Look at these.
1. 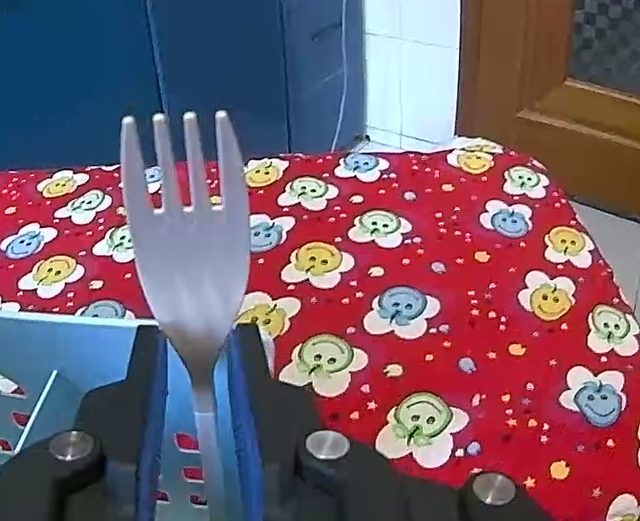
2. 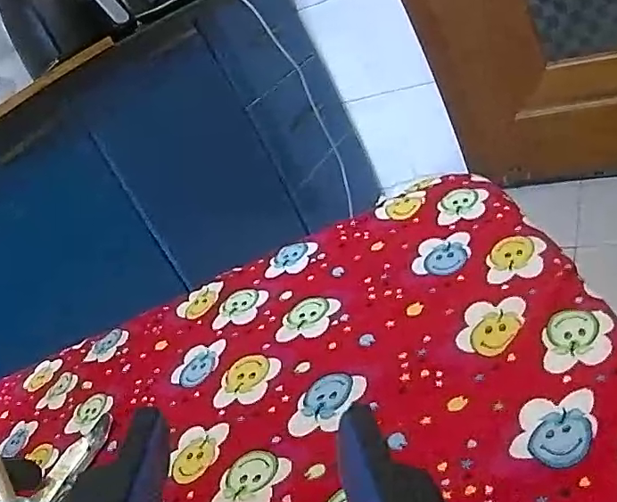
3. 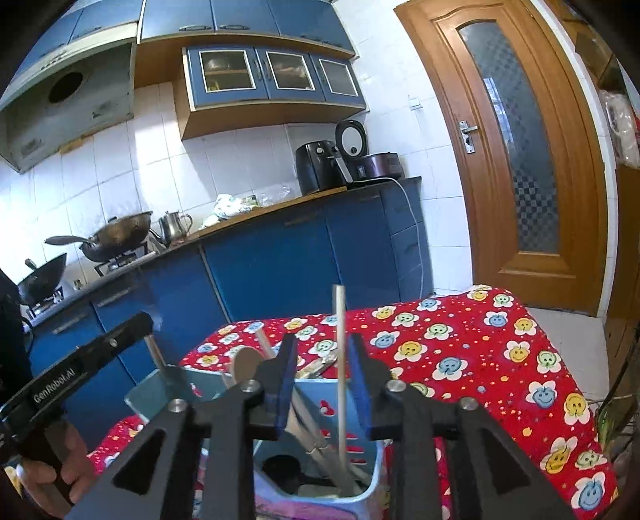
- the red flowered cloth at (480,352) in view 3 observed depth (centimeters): 22.8
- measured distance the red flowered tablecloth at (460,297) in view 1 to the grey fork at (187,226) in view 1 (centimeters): 20.1
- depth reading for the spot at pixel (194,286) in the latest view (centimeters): 64.5
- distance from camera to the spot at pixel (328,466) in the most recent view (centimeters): 12.7
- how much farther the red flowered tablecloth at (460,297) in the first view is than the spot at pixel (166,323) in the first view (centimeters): 17.2
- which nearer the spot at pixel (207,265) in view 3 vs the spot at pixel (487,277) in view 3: spot at pixel (207,265) in view 3
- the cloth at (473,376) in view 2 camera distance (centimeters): 23.1
